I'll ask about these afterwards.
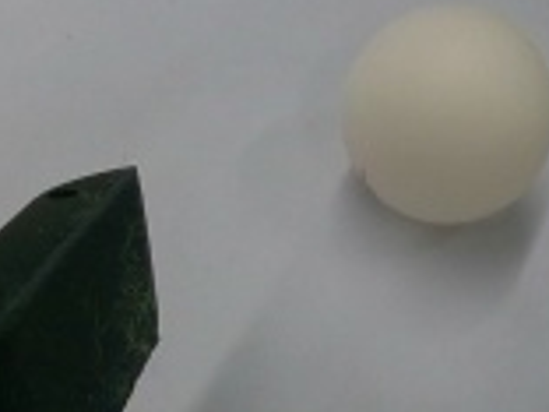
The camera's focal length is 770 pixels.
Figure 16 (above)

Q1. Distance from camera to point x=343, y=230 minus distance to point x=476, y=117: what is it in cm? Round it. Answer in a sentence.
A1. The camera's distance to point x=343, y=230 is greater than its distance to point x=476, y=117 by 3 centimeters.

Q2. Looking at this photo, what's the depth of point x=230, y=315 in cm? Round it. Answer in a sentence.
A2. From where the picture was taken, point x=230, y=315 is about 14 centimeters away.

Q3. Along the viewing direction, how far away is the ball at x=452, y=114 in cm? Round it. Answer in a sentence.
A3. The scene depth at the ball at x=452, y=114 is 12 centimeters.

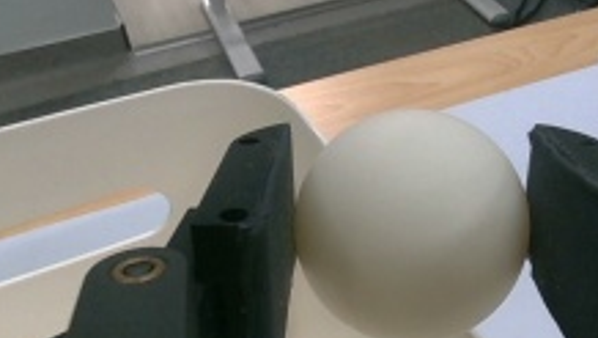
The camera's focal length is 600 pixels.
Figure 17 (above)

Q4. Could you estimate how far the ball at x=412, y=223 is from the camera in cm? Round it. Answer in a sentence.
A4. Relative to the camera, the ball at x=412, y=223 sits at a depth of 10 centimeters.

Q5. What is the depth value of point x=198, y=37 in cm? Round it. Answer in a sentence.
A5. From the lens, point x=198, y=37 is about 193 centimeters away.

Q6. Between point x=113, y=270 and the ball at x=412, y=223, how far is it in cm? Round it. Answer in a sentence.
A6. From the ball at x=412, y=223 to point x=113, y=270 it is 5 centimeters.

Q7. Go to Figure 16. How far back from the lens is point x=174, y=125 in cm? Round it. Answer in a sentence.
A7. By my estimate, point x=174, y=125 is 17 centimeters from the camera.

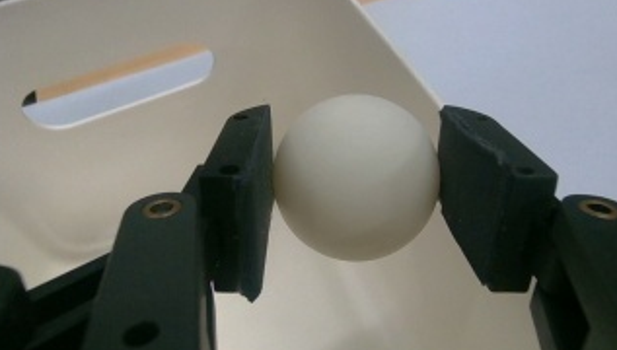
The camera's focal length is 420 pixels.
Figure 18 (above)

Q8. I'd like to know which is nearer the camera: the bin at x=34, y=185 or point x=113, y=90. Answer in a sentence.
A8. Of point x=113, y=90 and the bin at x=34, y=185, the one nearer the lens is the bin at x=34, y=185.

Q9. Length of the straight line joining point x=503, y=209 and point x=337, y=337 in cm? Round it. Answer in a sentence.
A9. The segment joining point x=503, y=209 and point x=337, y=337 has a length of 17 centimeters.

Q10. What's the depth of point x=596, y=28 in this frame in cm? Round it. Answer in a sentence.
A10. Along the camera's viewing axis, point x=596, y=28 is 33 centimeters out.

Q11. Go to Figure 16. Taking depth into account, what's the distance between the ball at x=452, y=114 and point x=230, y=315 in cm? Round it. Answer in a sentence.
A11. Measured point to point, the ball at x=452, y=114 and point x=230, y=315 are 5 centimeters apart.

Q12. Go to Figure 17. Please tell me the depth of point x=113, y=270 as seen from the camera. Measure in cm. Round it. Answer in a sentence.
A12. The image puts point x=113, y=270 at a depth of 8 centimeters.

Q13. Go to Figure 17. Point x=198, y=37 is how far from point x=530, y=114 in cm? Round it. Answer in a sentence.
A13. The 3D distance between point x=530, y=114 and point x=198, y=37 comes to 161 centimeters.

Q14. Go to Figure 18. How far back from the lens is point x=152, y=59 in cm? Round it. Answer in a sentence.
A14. The range from the camera to point x=152, y=59 is 33 centimeters.

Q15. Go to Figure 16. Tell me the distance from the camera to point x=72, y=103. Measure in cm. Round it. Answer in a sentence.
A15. Point x=72, y=103 has a depth from the camera of 17 centimeters.

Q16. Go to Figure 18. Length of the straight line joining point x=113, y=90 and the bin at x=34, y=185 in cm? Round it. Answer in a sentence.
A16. As the crow flies, point x=113, y=90 to the bin at x=34, y=185 is 12 centimeters.

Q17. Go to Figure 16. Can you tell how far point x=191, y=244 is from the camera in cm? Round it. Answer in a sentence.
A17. In camera coordinates, point x=191, y=244 has a depth of 15 centimeters.

